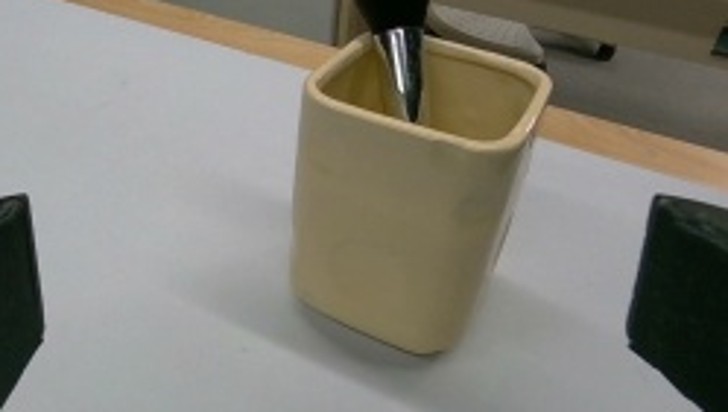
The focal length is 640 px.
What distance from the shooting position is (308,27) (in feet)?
5.397

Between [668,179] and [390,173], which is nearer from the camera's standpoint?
[390,173]

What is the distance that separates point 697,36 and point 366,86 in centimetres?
125.3

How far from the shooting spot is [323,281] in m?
0.267

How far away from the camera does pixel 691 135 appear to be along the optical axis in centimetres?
178.3

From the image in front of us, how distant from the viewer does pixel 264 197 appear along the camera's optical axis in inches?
13.90

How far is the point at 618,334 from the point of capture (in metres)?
0.303

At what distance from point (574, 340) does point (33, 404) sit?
0.227 metres

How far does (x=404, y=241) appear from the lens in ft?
0.772

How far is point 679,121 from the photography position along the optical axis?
1.869m

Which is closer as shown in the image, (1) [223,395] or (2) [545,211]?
(1) [223,395]

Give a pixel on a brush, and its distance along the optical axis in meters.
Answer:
[396, 4], 0.255 meters

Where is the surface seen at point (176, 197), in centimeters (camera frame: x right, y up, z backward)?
(-10.4, 0.5, -34.3)

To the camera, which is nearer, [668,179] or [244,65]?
[668,179]

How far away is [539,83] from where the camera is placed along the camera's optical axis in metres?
0.256

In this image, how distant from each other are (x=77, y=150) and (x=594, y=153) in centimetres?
32.6

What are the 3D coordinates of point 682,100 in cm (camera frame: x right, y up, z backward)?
(91.7, 31.0, -197.5)

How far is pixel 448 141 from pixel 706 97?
6.808 feet
